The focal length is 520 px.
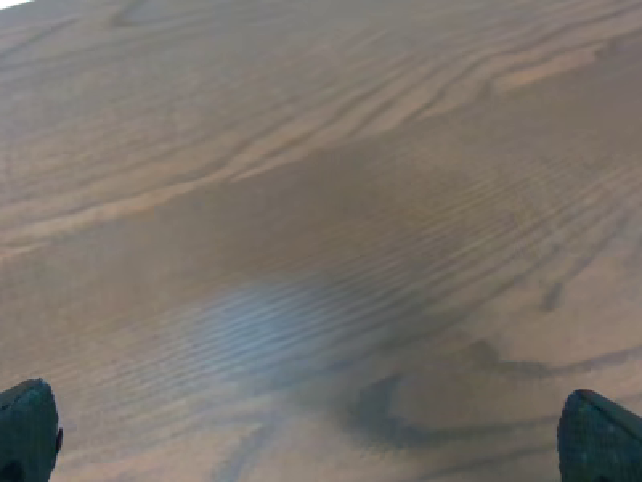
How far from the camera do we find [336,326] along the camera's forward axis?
32.1 centimetres

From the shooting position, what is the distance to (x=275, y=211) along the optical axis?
0.37 m

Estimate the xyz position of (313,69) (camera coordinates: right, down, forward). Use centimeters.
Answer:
(-0.7, -15.1, 45.7)

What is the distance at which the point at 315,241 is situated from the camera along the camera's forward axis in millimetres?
356

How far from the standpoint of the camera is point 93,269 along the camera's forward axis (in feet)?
1.17

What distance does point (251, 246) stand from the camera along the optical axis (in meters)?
0.36

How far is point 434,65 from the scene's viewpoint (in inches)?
17.76

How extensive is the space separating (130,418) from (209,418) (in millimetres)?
46

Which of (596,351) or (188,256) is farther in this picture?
(188,256)

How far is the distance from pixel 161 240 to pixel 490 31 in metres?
0.34

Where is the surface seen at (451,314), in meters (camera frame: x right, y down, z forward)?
(0.080, 0.045, 0.321)

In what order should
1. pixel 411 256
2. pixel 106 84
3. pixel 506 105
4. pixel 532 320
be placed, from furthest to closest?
pixel 106 84 → pixel 506 105 → pixel 411 256 → pixel 532 320

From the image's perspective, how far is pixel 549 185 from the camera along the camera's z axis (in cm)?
37.2

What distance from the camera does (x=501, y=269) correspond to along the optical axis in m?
0.34

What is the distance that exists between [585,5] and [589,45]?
0.06 m

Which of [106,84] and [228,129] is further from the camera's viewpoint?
[106,84]

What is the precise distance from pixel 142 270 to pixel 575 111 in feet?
1.14

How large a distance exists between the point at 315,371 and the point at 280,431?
0.04 metres

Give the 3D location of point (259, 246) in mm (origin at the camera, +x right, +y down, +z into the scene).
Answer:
(-43, 4, 357)

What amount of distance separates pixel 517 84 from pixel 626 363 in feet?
0.78

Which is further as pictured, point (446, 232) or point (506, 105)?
point (506, 105)

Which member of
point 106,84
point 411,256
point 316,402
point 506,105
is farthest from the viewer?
point 106,84

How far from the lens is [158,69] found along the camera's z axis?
0.47 metres
